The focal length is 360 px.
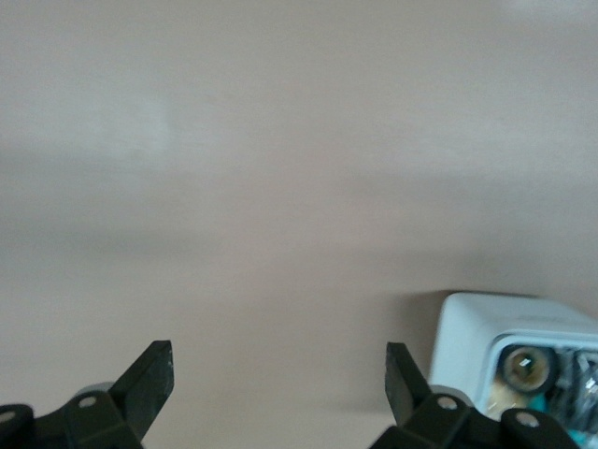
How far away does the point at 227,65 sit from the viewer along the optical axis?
15.17 inches

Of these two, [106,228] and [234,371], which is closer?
[106,228]

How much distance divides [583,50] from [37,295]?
2.220 feet

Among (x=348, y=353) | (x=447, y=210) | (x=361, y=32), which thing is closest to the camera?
(x=361, y=32)

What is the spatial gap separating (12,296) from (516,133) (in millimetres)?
617

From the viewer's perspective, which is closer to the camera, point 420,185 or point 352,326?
point 420,185

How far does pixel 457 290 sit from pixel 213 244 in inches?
11.68

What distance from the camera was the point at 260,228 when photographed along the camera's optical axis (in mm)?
420

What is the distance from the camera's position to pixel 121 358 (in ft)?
1.469

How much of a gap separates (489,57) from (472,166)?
115 mm

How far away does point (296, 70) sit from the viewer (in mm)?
387

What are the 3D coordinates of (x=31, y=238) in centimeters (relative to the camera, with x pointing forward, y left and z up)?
(41.9, 31.6, -1.2)

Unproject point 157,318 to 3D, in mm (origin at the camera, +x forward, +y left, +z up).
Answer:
(439, 176, -109)

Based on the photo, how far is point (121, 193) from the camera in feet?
1.346

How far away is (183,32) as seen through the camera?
0.379 metres

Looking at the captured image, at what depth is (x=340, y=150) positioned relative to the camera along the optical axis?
0.403m

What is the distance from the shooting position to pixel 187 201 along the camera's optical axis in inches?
16.26

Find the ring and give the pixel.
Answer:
(523, 366)
